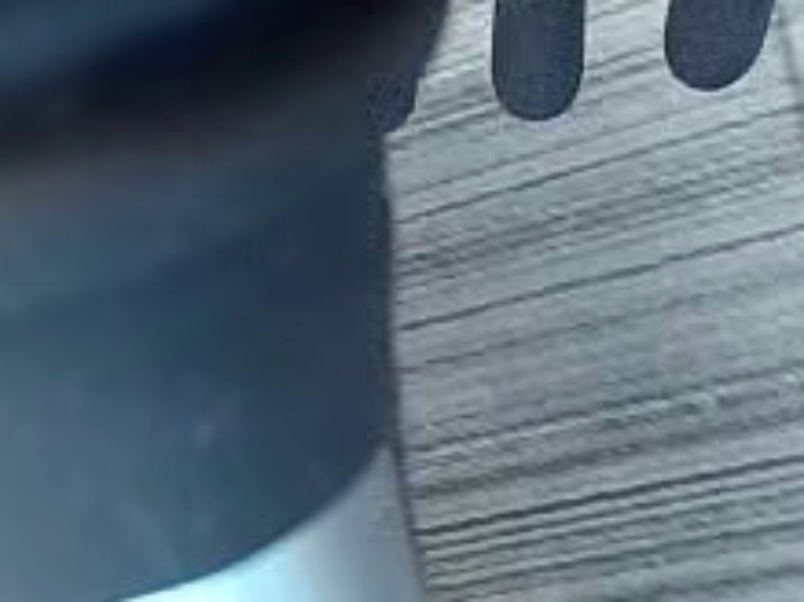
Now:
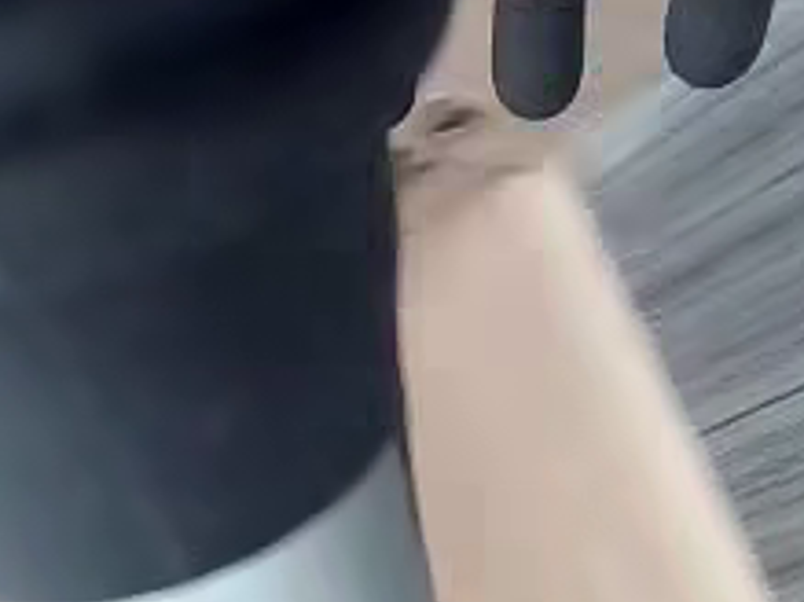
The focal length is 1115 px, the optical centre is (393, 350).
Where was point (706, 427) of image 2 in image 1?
out of view
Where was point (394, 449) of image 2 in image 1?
on the gripper
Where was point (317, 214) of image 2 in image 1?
on the gripper
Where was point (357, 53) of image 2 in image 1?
on the gripper
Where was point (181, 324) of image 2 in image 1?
on the gripper
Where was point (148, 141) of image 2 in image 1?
on the gripper
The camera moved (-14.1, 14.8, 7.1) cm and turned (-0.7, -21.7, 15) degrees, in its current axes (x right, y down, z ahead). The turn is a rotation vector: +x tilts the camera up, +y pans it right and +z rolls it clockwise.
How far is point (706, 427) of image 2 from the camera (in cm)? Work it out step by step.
Same point in image 1: out of view, so can't triangulate
Depth by eye ≈ 68.5 cm
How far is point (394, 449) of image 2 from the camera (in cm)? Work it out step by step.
Same point in image 1: it moves with the camera, so can't triangulate
Depth by eye ≈ 7.5 cm
